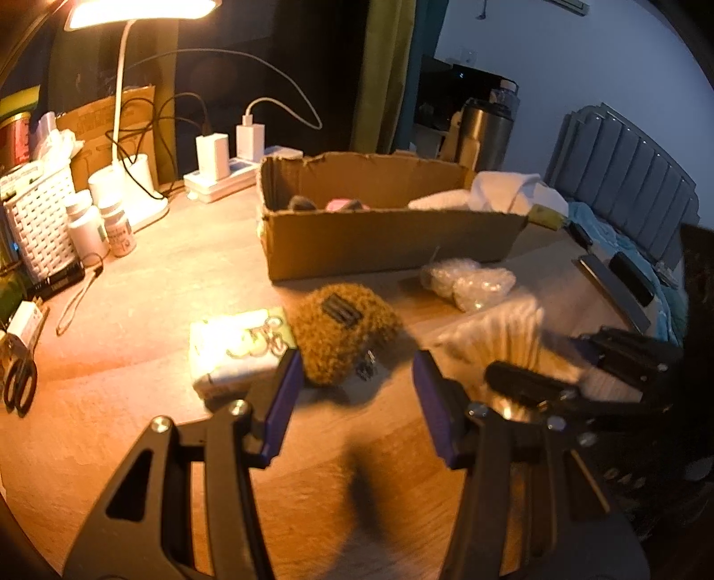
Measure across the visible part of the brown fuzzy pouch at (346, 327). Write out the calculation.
Real span: about 6.3 cm
Edge pixels: (333, 284), (362, 378)
Apparent span = sqrt((362 - 333)^2 + (378 - 284)^2) = 98 px
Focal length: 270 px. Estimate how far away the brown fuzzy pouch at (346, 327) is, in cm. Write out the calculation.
Distance = focal length * real span / apparent span = 270 * 6.3 / 98 = 17.4 cm
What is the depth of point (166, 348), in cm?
15.5
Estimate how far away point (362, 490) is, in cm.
11.4
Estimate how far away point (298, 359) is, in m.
0.113
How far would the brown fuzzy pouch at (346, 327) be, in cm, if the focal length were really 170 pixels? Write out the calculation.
Distance = focal length * real span / apparent span = 170 * 6.3 / 98 = 10.9 cm
